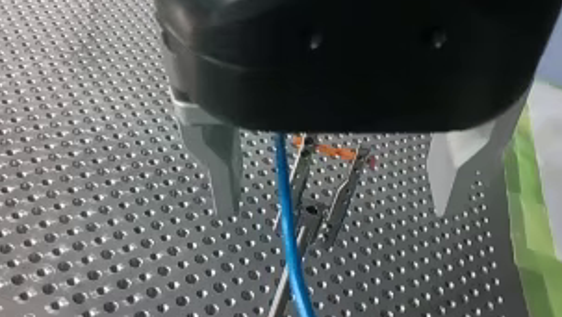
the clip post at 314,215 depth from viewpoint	11.0 in
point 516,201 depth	22.1 in
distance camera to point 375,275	16.9 in
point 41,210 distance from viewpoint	16.2 in
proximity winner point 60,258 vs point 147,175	point 60,258
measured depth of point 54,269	14.5 in
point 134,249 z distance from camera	15.7 in
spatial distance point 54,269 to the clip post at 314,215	7.5 in
